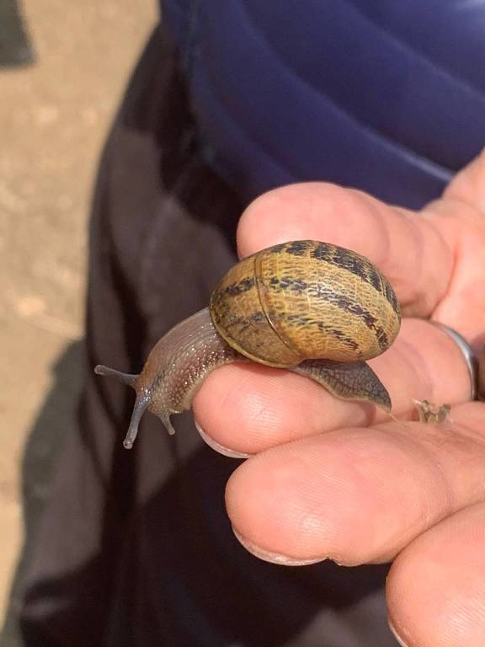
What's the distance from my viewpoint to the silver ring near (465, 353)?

Approximately 19.6 cm.

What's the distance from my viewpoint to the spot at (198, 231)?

Approximately 22.3 cm.

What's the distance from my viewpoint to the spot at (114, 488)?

Approximately 25.1 cm.

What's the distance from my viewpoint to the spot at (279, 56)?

Approximately 20.2 cm.

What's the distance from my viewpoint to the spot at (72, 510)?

Approximately 25.2 cm.

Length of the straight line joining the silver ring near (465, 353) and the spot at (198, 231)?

Approximately 5.9 cm.

